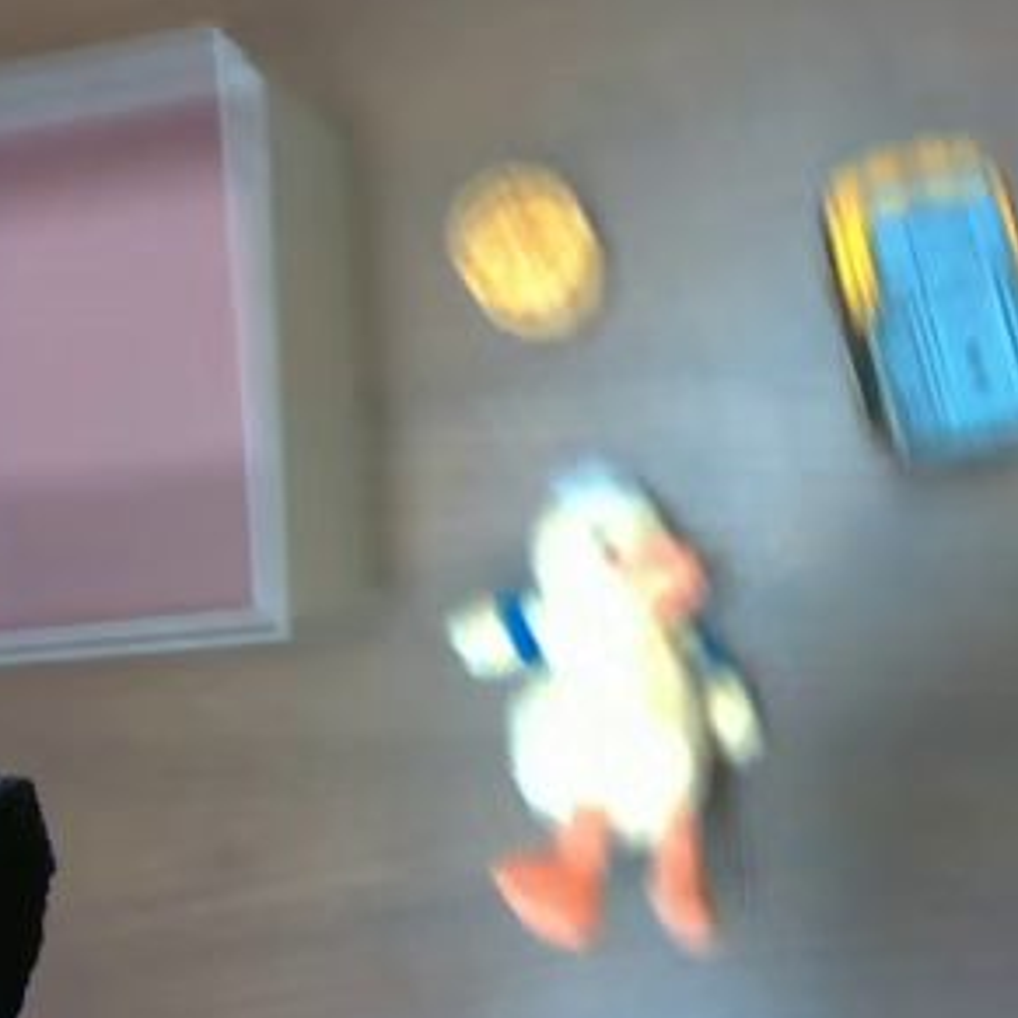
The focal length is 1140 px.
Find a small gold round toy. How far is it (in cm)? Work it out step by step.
Pixel: (526, 246)
Edge pixels: (470, 285), (584, 217)
Apparent span = √((584 - 470)² + (285 - 217)²) = 133 px
True span ≈ 4.8 cm
Distance from the camera = focal length · true span / apparent span = 1140 · 4.8 / 133 = 41.1 cm
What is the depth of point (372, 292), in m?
0.45
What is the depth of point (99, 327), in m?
0.47
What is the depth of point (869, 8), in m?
0.41
